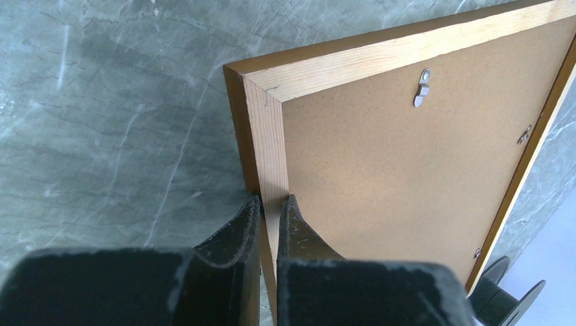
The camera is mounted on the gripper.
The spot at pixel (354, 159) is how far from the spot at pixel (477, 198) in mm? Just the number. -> 219
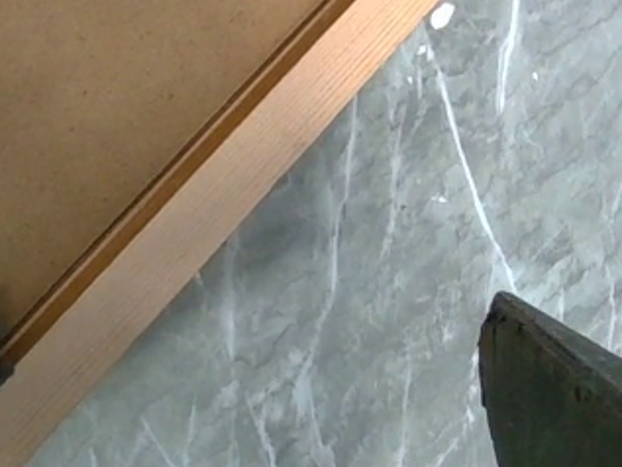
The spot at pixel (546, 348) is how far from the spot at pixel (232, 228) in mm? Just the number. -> 76
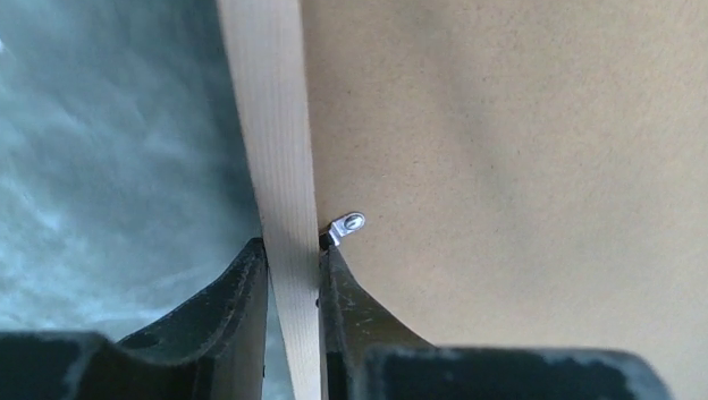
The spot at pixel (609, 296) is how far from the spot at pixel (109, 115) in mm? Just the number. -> 222
